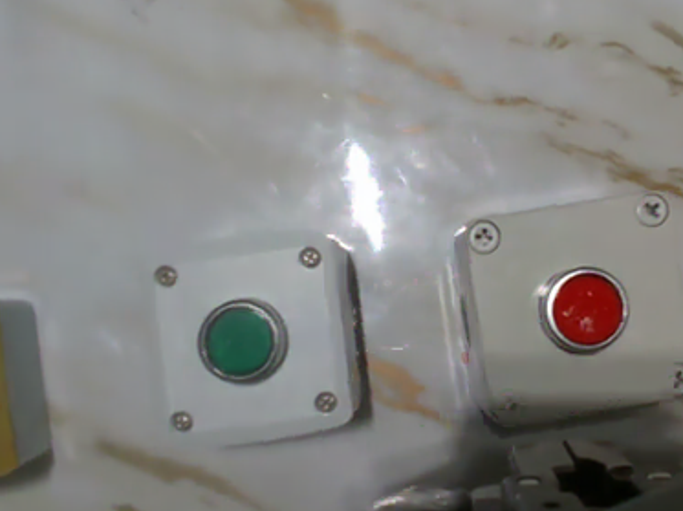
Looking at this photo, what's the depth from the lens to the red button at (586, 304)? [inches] about 10.7 inches
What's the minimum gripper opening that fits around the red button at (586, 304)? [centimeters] about 2.5 centimeters
